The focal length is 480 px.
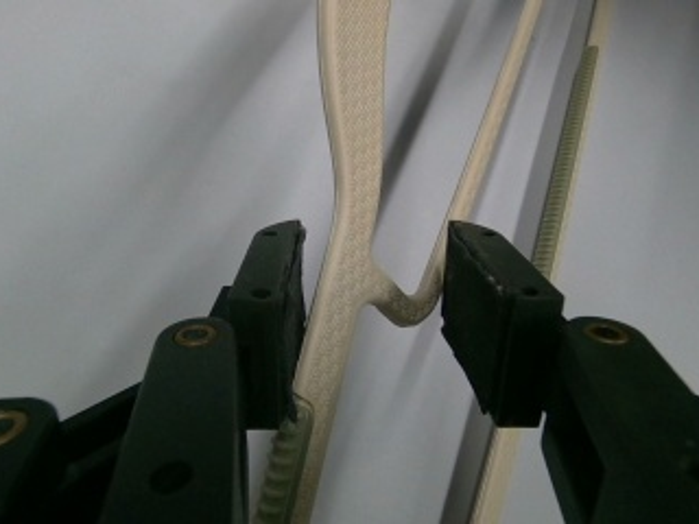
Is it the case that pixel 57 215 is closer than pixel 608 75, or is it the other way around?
pixel 57 215

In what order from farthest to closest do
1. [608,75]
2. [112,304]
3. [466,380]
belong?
[608,75]
[466,380]
[112,304]

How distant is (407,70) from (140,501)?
0.164 metres

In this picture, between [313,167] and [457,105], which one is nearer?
[313,167]

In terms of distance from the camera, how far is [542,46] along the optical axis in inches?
7.91

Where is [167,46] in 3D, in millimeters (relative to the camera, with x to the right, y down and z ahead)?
(-57, -67, 147)

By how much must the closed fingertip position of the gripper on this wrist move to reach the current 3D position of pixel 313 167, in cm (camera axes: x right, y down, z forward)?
(-2.0, -3.2, 3.9)

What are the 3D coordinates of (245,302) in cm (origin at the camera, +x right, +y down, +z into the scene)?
(-1.7, 0.7, 7.7)

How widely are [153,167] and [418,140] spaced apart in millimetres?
87

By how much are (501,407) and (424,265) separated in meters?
0.073

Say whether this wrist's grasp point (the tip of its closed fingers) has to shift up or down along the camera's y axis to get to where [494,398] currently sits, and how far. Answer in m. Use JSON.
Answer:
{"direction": "down", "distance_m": 0.022}

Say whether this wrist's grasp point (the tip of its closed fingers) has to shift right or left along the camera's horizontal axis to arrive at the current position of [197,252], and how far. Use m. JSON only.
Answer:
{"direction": "left", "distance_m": 0.051}

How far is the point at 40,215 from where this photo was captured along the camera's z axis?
0.122 m

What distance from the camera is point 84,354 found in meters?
0.116

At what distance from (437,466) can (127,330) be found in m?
0.093

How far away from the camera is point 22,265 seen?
0.118m

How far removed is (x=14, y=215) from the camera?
0.394 ft

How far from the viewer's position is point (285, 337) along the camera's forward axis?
0.081 m

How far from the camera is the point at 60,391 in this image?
112mm

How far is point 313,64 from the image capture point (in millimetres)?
162

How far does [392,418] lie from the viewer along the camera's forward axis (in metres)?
0.135

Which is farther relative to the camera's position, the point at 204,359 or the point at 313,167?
the point at 313,167

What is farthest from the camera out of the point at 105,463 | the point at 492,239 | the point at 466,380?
the point at 466,380

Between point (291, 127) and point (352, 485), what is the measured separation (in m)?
0.108

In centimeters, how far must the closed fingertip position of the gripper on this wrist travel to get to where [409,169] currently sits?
6.1

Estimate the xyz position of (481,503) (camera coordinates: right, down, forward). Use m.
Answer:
(0.038, 0.069, 0.135)

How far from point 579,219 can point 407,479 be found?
0.376ft
